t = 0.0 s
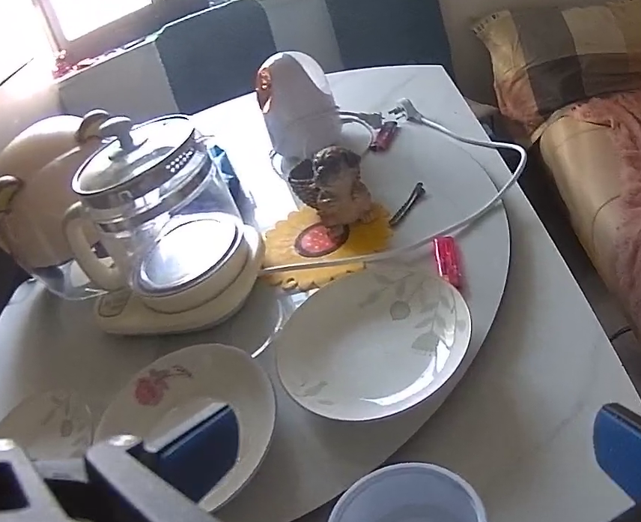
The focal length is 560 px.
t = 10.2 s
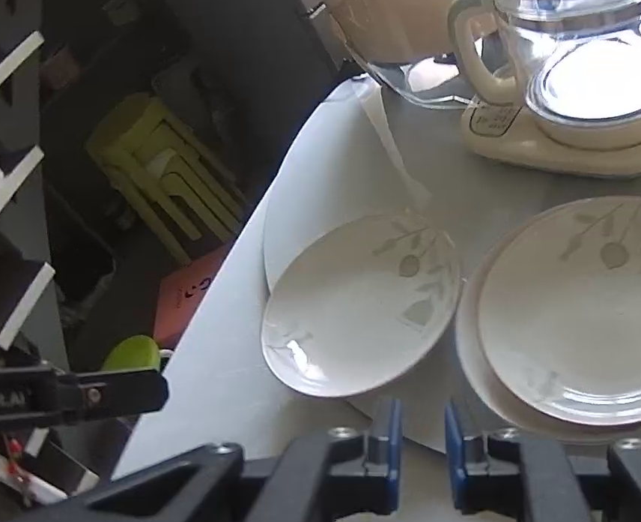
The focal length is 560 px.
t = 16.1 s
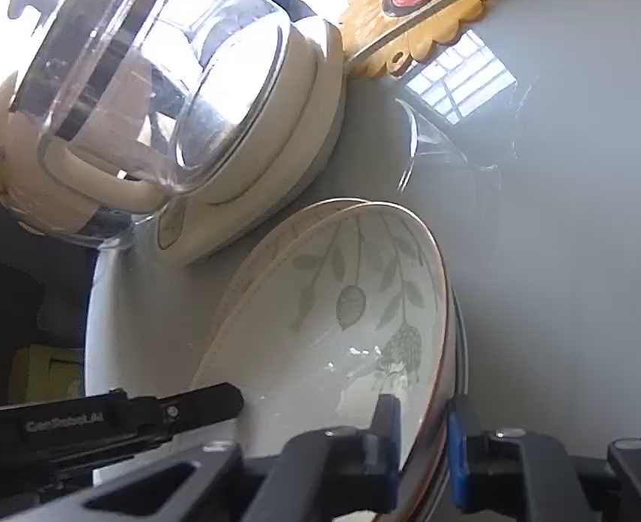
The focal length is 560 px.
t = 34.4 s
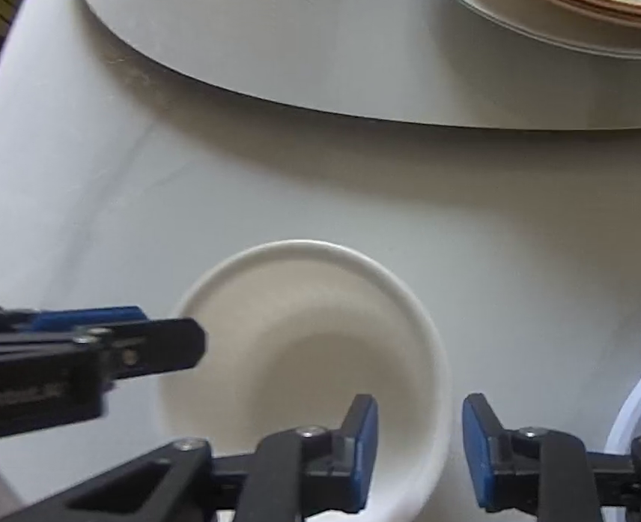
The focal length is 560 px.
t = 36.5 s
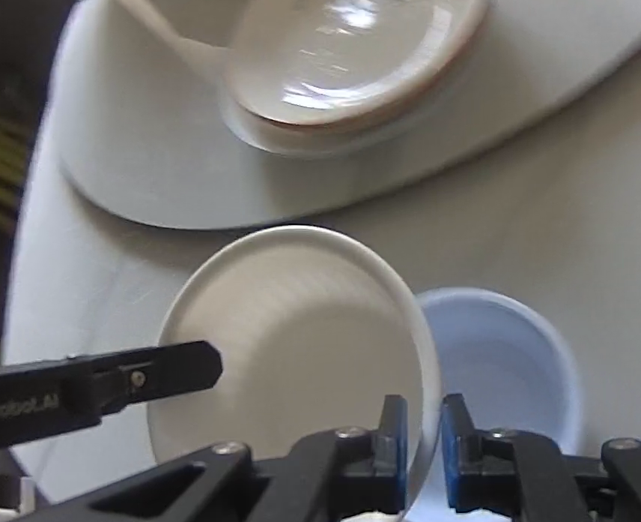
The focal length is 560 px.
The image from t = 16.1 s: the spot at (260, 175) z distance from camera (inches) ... 14.8
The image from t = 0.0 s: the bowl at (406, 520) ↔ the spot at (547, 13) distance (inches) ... 65.9
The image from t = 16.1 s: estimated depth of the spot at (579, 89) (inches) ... 9.6
